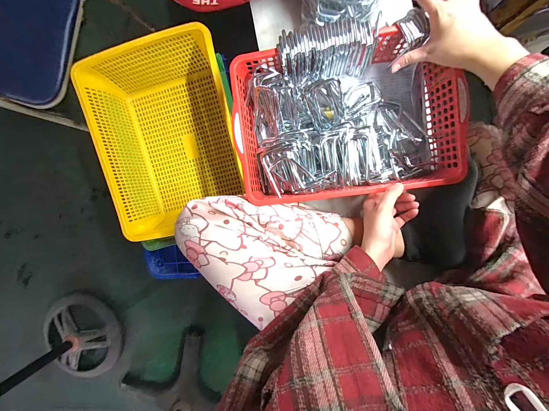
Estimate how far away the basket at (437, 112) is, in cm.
43.4
